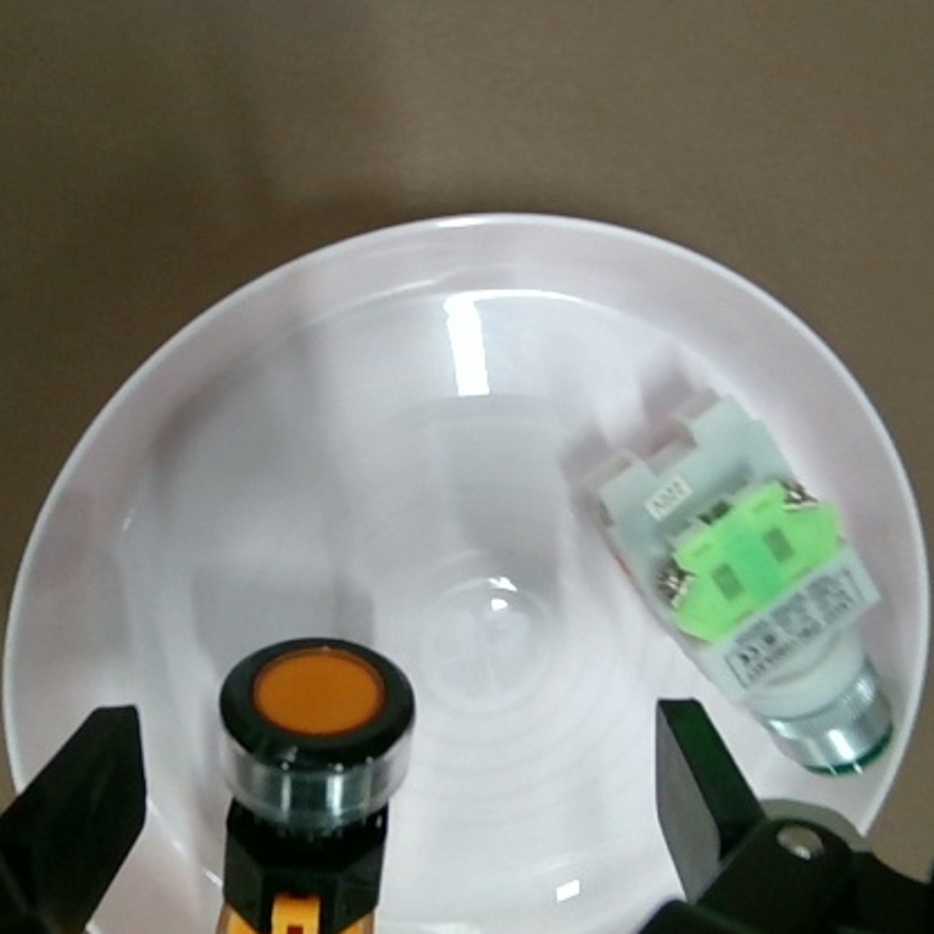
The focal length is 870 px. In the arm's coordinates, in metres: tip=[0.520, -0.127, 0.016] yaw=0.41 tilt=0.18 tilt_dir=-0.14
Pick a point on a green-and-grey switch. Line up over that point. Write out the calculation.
Green-and-grey switch: pixel (746, 580)
Where the gripper would land: (399, 717)
Offset right in the image ≈ 0.064 m
Offset up in the image ≈ 0.025 m
Image right, in the arm's axes = (cos(yaw), sin(yaw)) = (cos(0.41), sin(0.41)) = (0.917, 0.399)
Image up, in the arm's axes = (-sin(yaw), cos(yaw)) = (-0.399, 0.917)
Move = offset right × image right + offset up × image up = 0.064 × (0.917, 0.399) + 0.025 × (-0.399, 0.917) = (0.049, 0.048) m
Target = tip + move = (0.520, -0.127) + (0.049, 0.048) = (0.569, -0.079) m
Distance to move = √(0.049² + 0.048²) = 0.069 m
Lined up already (within 0.02 m)? 0.069 ≥ 0.02, so no
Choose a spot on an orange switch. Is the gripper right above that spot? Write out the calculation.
Orange switch: pixel (317, 724)
Where the gripper would land: (399, 717)
Offset right in the image ≈ -0.015 m
Offset up in the image ≈ 0.008 m
Image right, in the arm's axes = (cos(yaw), sin(yaw)) = (cos(0.41), sin(0.41)) = (0.917, 0.399)
Image up, in the arm's axes = (-sin(yaw), cos(yaw)) = (-0.399, 0.917)
Move = offset right × image right + offset up × image up = -0.015 × (0.917, 0.399) + 0.008 × (-0.399, 0.917) = (-0.017, 0.001) m
Target = tip + move = (0.520, -0.127) + (-0.017, 0.001) = (0.503, -0.126) m
Distance to move = √((-0.017)² + 0.001²) = 0.017 m
Lined up (within 0.02 m)? 0.017 < 0.02, so yes
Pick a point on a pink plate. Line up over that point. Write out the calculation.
Pink plate: pixel (407, 376)
Where the gripper would land: (399, 717)
Offset right in the image ≈ 0.005 m
Offset up in the image ≈ 0.062 m
Image right, in the arm's axes = (cos(yaw), sin(yaw)) = (cos(0.41), sin(0.41)) = (0.917, 0.399)
Image up, in the arm's axes = (-sin(yaw), cos(yaw)) = (-0.399, 0.917)
Move = offset right × image right + offset up × image up = 0.005 × (0.917, 0.399) + 0.062 × (-0.399, 0.917) = (-0.020, 0.059) m
Target = tip + move = (0.520, -0.127) + (-0.020, 0.059) = (0.500, -0.068) m
Distance to move = √((-0.020)² + 0.059²) = 0.062 m
Lined up already (within 0.02 m)? 0.062 ≥ 0.02, so no
